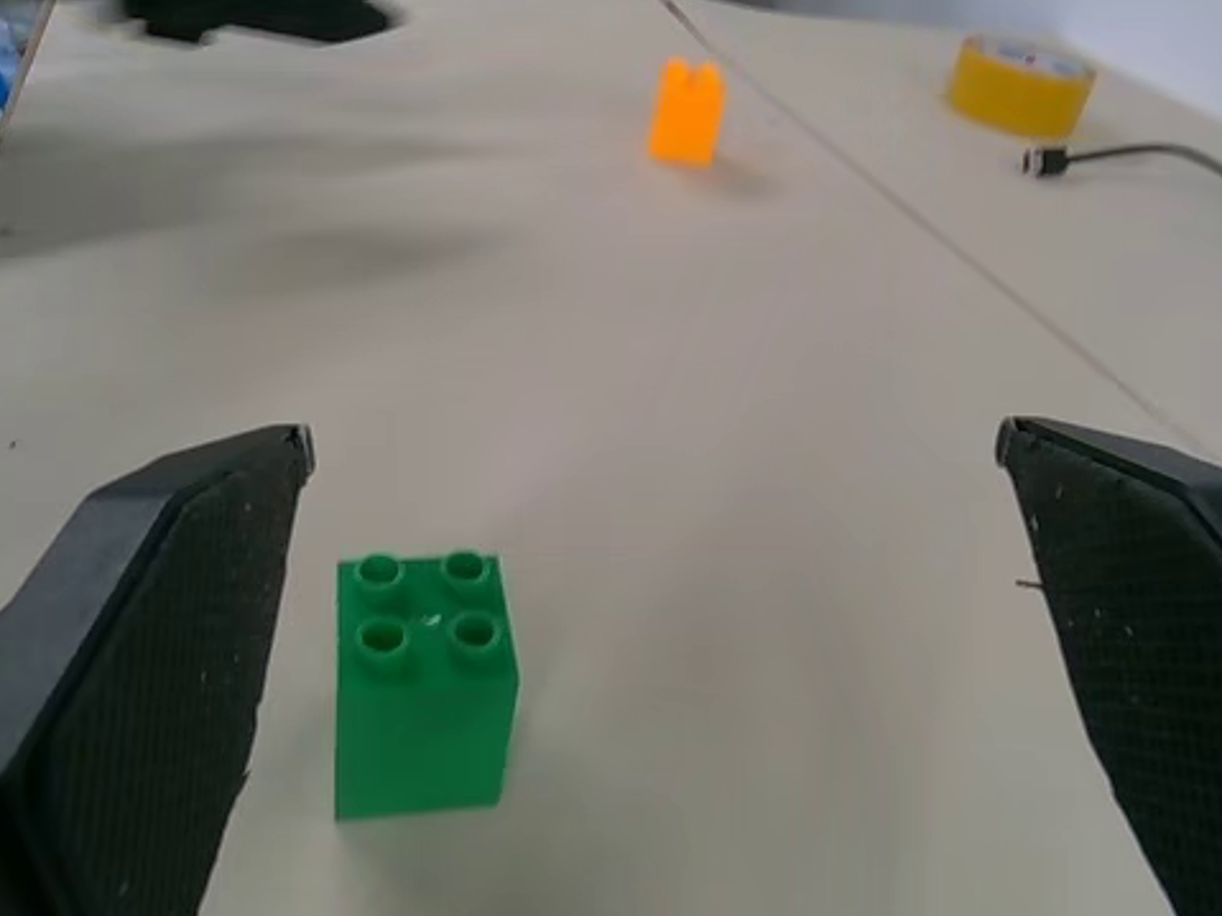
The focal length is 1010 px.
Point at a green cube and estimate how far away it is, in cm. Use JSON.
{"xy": [422, 679], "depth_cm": 17.1}
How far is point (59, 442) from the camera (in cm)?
25.6
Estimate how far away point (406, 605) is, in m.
0.184
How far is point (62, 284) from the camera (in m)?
0.314
